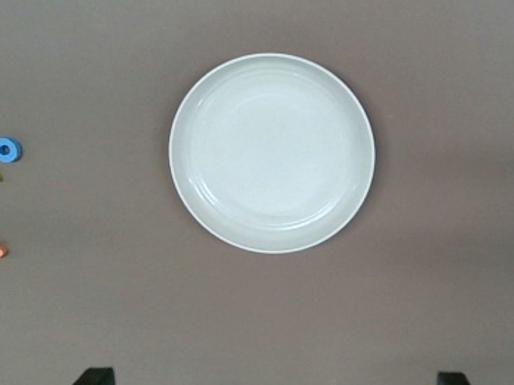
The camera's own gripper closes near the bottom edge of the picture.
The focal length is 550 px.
Within 4 centimetres, is the end effector aimed at the plate at (271, 137)?
Answer:
no
how far is the plate at (271, 137) in front of gripper along the direction its pointing
Answer:
39 centimetres
